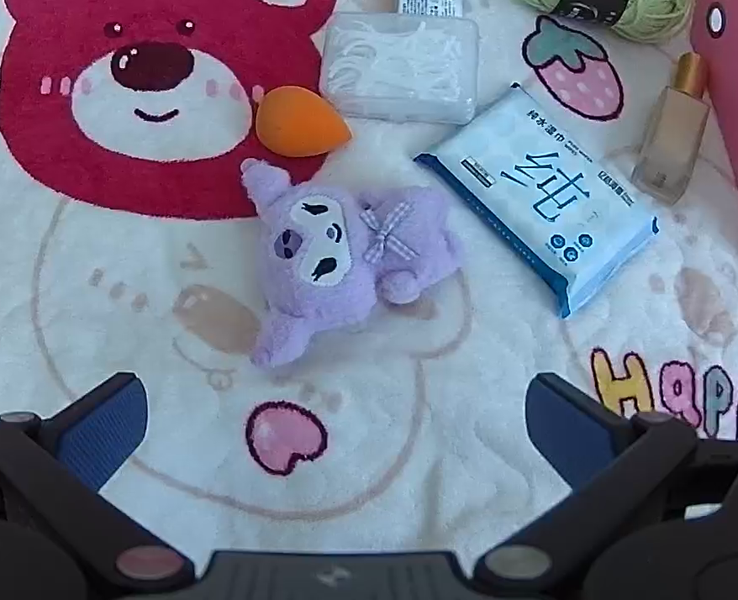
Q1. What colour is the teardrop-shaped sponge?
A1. The teardrop-shaped sponge is orange.

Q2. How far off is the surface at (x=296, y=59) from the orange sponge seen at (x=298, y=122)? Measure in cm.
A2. I get 6.2 centimetres.

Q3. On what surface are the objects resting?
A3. A soft, cartoon-patterned blanket

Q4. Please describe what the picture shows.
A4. The picture shows a gripper with two open jaws facing a plush toy, a pack of wipes, a sponge, a clear plastic box, a bottle and a ball of yarn on patterned fabric.

